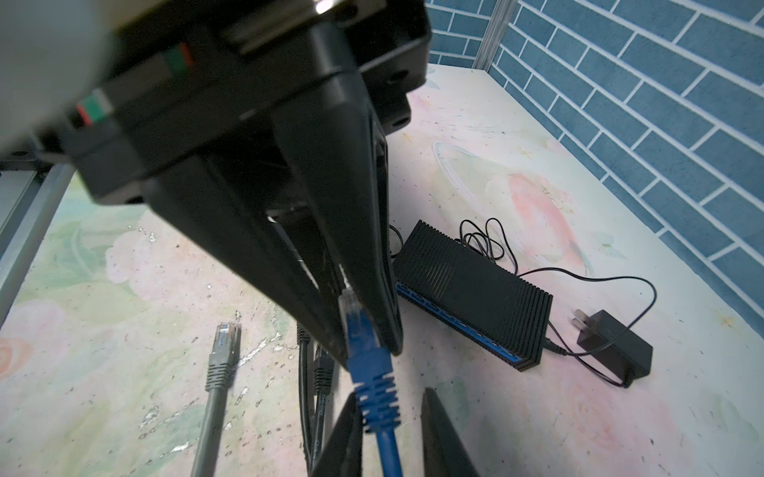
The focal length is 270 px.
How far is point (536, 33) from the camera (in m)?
0.592
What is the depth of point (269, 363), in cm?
19.7
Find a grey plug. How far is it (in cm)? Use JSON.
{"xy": [223, 351], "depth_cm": 18.6}
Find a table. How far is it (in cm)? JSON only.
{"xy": [516, 412], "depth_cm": 21.5}
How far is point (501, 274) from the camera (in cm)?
25.4
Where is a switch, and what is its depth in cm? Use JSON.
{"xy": [470, 284], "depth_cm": 24.3}
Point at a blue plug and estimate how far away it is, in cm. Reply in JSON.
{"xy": [355, 326], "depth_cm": 9.0}
